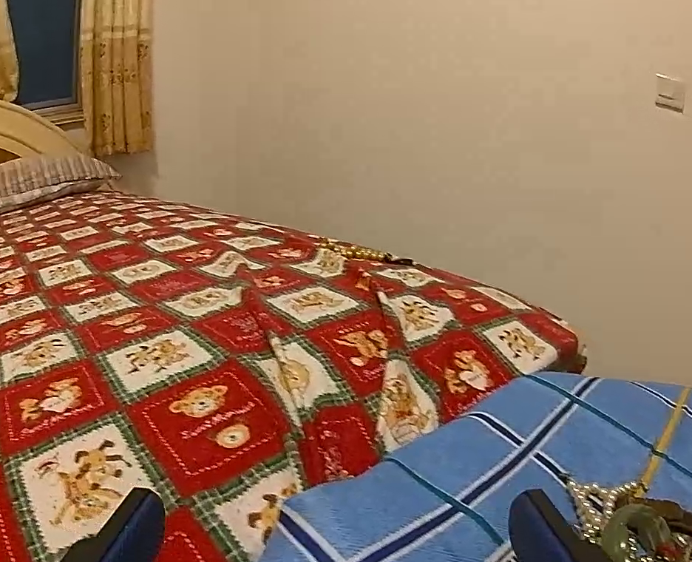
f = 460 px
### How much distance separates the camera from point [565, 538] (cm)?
approximately 7.6 cm

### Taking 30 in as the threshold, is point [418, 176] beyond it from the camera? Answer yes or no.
yes

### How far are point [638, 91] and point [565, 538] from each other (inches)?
approximately 54.2 in

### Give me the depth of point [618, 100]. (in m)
approximately 1.072 m

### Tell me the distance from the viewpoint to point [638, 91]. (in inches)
approximately 40.4 in

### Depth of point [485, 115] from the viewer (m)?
approximately 1.354 m

